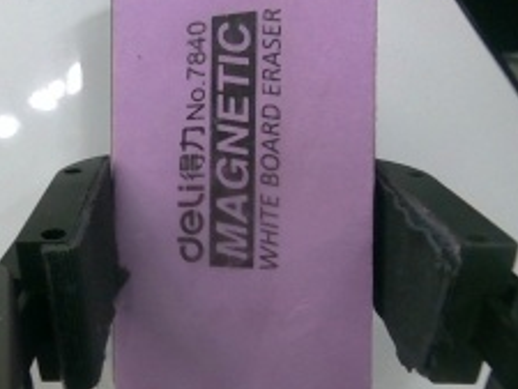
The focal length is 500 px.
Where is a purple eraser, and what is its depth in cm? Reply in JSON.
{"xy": [245, 42], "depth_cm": 9.9}
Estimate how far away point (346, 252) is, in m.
0.099
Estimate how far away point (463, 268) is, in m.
0.075
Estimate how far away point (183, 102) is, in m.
0.102
